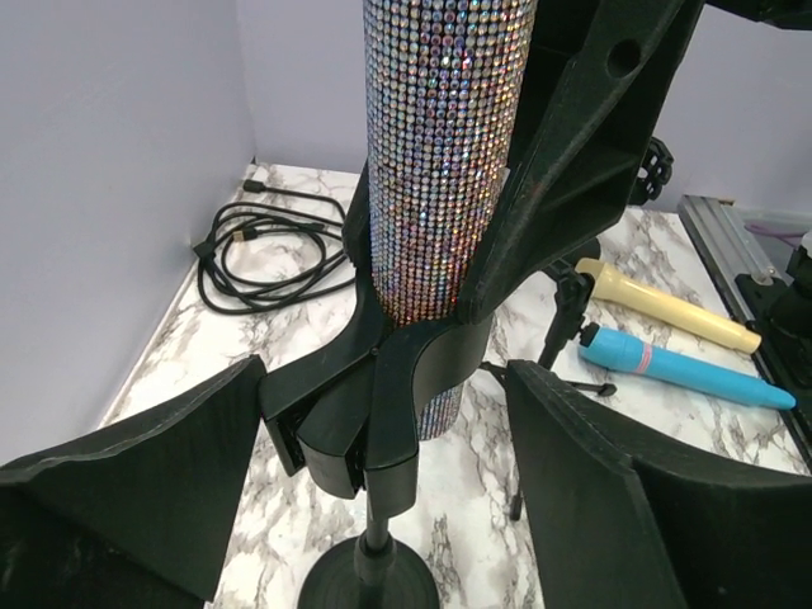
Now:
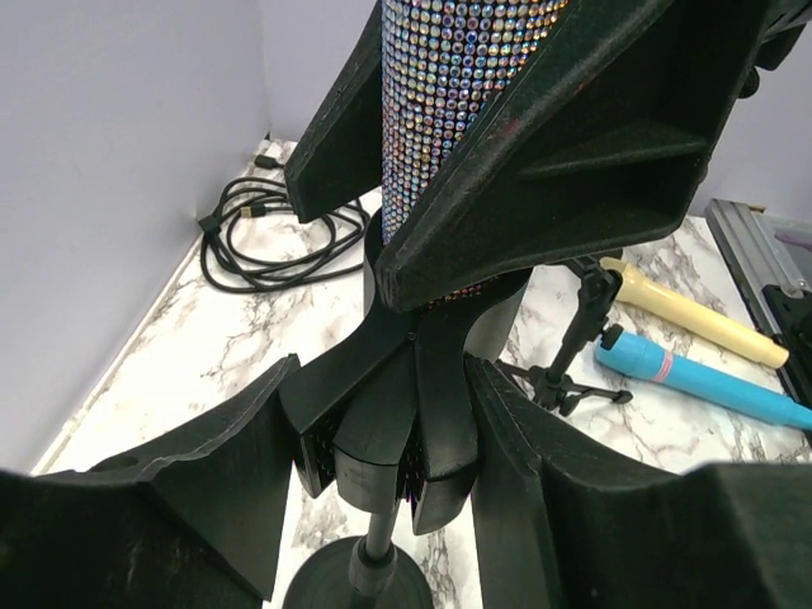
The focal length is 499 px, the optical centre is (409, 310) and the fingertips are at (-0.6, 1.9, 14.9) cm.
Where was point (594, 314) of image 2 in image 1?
[571, 314]
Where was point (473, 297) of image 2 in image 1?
[439, 319]
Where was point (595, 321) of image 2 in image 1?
[573, 321]
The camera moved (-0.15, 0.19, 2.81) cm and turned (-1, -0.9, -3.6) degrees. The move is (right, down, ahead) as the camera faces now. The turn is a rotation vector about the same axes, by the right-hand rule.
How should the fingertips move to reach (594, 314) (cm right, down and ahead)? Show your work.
Same point in image 1: (571, 314)
Lens distortion: small
With the camera's turn undone = (571, 314) rotated by (1, 0.9, 3.6) degrees = (579, 316)
Shift in x = 579 - 594 = -15 px
Pixels from centre = 579 - 409 = 170 px
Depth = (focal length * move right - pixels from centre * move ahead) / shift = (499 * (-0.15) - 170 * 2.81) / (-15) = (-74.85 - 477.7) / (-15) = -552.55 / (-15) = 36.8 cm
Right of the camera = (x - centre x) * depth / focal length = (594 - 409) * 36.8 / 499 = 13.6 cm
Down from the camera = (y - centre y) * depth / focal length = (314 - 310) * 36.8 / 499 = 0.3 cm
From the fingertips = (right, down, depth) - fingertips = (13.6, 0.3, 36.8) - (-0.6, 1.9, 14.9) = (14.2, -1.6, 21.9) cm
Would closing now pinch that exact spot? no
